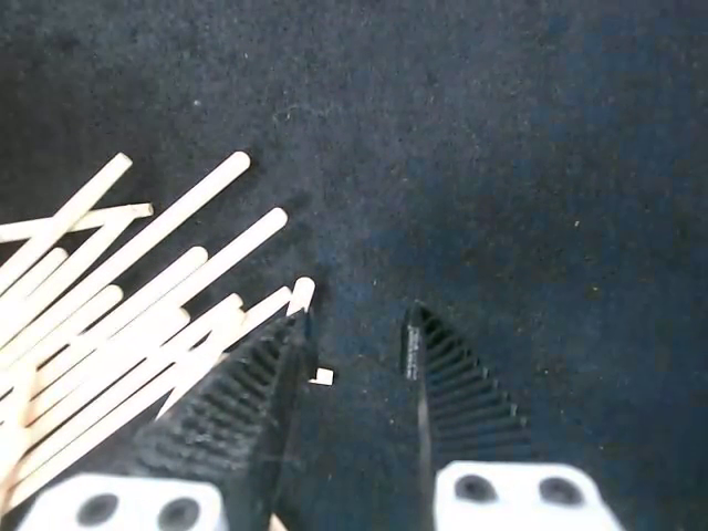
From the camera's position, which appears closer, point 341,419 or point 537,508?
point 537,508

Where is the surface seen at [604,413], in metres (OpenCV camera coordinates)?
(0.080, 0.049, 0.158)

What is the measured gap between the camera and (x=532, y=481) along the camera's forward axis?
83mm

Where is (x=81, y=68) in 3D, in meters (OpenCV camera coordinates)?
(-0.082, -0.058, 0.155)

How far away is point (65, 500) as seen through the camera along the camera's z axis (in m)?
0.072

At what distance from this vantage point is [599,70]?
0.146m

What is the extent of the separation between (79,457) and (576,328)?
0.167 meters

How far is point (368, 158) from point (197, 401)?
0.088 m

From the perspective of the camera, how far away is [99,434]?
6.52 inches

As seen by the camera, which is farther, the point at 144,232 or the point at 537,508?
the point at 144,232

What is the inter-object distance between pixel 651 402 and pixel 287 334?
0.117 metres

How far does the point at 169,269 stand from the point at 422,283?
0.080 metres

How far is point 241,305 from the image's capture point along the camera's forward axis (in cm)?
16.1

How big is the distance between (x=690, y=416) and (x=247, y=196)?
0.154 meters

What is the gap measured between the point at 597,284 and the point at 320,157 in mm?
93

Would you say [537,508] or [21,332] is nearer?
[537,508]

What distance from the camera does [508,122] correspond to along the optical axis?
0.149 metres

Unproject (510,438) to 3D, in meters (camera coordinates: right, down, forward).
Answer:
(0.031, 0.034, 0.095)

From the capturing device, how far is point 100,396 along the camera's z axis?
16.5 cm

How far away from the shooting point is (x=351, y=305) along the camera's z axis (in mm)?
160

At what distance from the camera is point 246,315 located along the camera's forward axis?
0.527 ft
